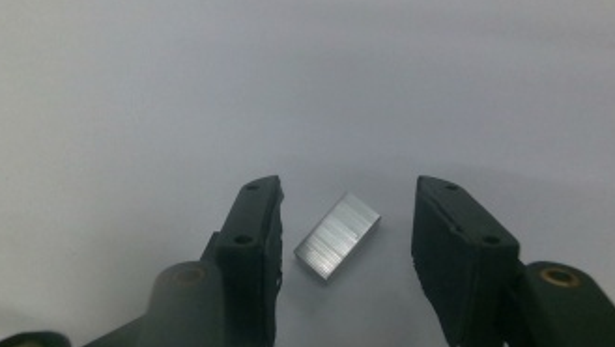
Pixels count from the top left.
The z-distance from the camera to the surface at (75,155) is one hundred forty millimetres.
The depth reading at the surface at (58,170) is one hundred thirty-eight millimetres.
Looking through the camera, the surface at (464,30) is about one hundred forty-six millimetres away.
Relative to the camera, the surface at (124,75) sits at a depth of one hundred fifty-two millimetres.
